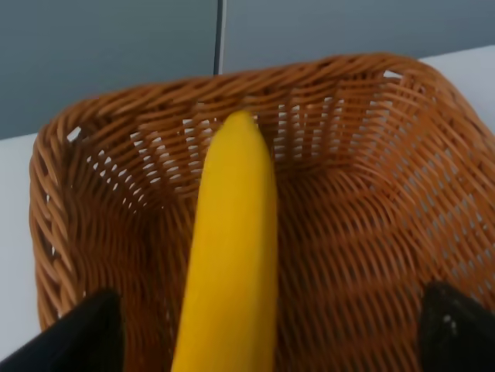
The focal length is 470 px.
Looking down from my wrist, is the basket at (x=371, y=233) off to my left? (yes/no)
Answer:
no
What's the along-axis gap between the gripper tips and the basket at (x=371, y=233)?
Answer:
10.3 cm
